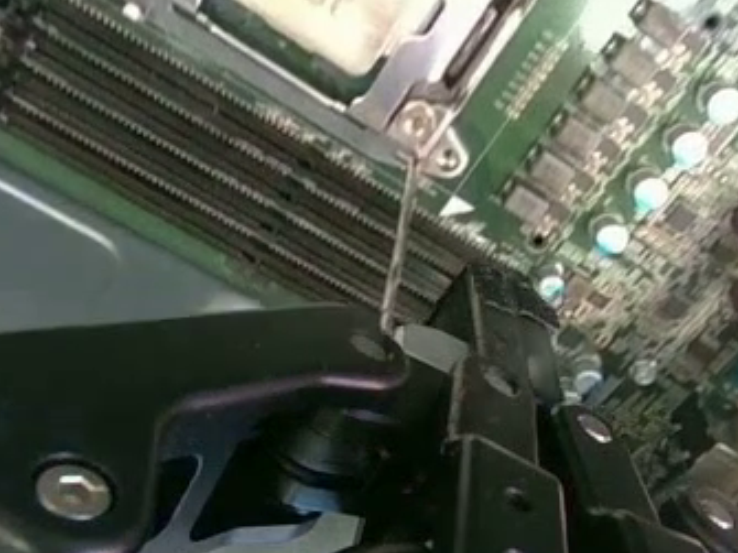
Not the pixel distance, the real one: how far is the surface at x=234, y=95 from the surface at x=146, y=335 (m)? Digits only.
0.135

Estimate the distance from the camera to the surface at x=172, y=87. In m, please. Digits only.
0.218

Between the surface at x=234, y=95 and the surface at x=115, y=516, which is at greater depth?
surface at x=234, y=95

what's the gap in depth from the surface at x=146, y=335 to the surface at x=498, y=183
In m, please. Digits only.
0.131

how much deeper in the frame is the surface at x=73, y=60 than the surface at x=223, y=415
In m, please. Digits only.
0.125

